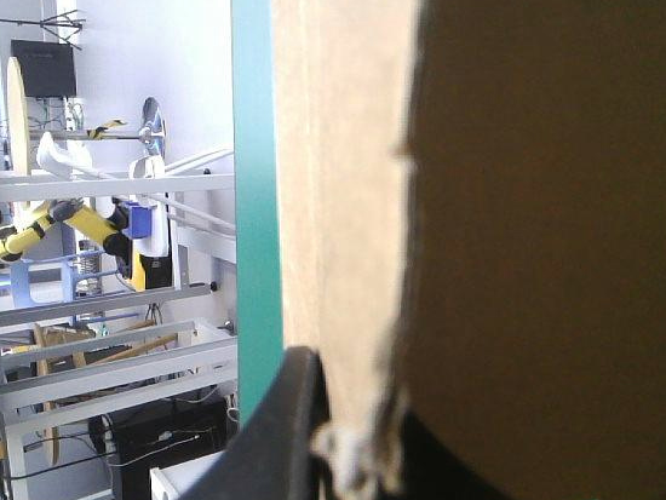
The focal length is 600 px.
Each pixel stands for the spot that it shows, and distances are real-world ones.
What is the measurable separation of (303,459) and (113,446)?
2.953m

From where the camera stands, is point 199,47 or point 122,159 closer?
point 199,47

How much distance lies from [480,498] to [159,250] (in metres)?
3.514

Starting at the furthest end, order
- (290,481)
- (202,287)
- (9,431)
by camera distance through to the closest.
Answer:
(202,287) > (9,431) > (290,481)

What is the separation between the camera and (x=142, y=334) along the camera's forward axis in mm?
3463

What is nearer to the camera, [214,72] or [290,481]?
[290,481]

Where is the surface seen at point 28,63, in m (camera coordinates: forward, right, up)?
(4.695, -2.405, 1.477)

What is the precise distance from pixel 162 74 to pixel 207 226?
0.983m

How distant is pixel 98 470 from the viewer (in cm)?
283.4

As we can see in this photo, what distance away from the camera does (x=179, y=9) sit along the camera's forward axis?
331.5 cm

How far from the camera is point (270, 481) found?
0.238 feet

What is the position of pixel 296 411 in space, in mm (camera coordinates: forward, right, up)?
(90, -5, -24)

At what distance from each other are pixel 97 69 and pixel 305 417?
17.015 feet

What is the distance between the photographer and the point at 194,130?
3340 millimetres

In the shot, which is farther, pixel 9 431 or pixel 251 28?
pixel 9 431

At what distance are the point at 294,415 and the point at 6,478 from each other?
8.104ft

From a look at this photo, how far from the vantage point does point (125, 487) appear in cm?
270.2

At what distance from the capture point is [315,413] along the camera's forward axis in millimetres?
92

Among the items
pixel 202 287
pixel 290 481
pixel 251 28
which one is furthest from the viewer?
pixel 202 287

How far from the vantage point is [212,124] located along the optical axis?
3127mm

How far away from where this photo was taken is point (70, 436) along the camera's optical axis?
2748mm

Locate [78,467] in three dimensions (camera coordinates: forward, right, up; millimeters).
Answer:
(2787, -1166, -997)

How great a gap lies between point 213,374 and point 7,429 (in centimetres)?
86.0
